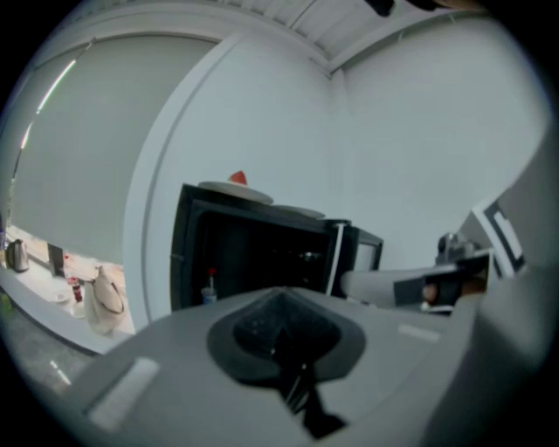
distance from camera to the point at (327, 113)? Answer in a sentence.
The point at (327, 113) sits about 83.7 cm away.

How far does the point at (325, 269) lie from the point of view of this shot? Answer in a sentence.
The camera is 34.4 cm from the point at (325, 269).

Tell me if the point at (386, 248) is farther away than the point at (313, 222).
Yes.

how far apart the point at (268, 185) and the point at (328, 203)
Tell me briefly.
Roughly 42.2 cm.

Check if the point at (328, 203) is closer to camera than the point at (268, 185).
No.

Estimate the distance that separates the point at (386, 248) and the point at (175, 158). Tell me briefly.
Estimated: 102.4 cm.

Could you estimate how far the point at (175, 158) is from the camera? Tell me briefly.
Roughly 43.1 cm.

